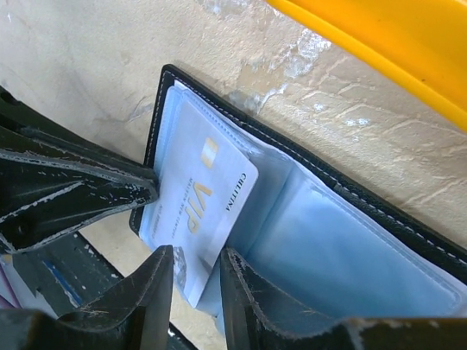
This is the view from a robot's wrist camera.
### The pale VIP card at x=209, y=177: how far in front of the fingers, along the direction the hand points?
Roughly 1.8 centimeters.

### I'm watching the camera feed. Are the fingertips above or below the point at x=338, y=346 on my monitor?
Above.

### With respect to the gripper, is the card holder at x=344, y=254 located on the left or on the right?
right

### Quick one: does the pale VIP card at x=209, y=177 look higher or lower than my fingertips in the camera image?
Higher.

